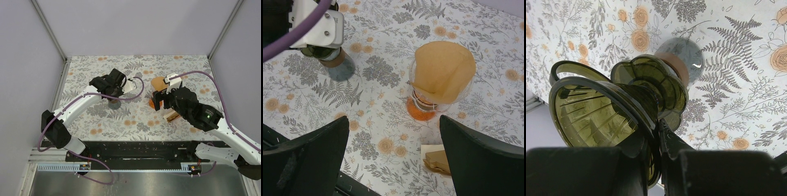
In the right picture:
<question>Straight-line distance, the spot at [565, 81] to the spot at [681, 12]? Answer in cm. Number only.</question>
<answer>21.6</answer>
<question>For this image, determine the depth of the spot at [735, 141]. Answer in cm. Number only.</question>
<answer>31.9</answer>
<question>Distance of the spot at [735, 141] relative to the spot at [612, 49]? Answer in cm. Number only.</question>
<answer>32.0</answer>
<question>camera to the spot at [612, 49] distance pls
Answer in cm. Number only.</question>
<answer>34.0</answer>
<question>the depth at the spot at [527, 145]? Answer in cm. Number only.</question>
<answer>51.8</answer>
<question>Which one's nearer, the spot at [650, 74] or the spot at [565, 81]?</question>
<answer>spot at [565, 81]</answer>
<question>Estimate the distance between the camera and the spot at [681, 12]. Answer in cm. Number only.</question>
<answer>25.2</answer>
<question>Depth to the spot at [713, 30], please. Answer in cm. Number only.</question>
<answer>24.5</answer>
